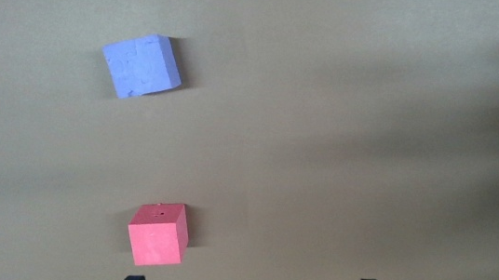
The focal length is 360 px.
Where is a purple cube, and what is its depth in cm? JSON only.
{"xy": [143, 68], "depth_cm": 39.6}
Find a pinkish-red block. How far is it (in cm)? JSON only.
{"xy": [157, 228], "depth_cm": 45.3}
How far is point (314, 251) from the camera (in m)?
0.544
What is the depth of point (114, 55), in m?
0.390
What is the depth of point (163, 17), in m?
0.435
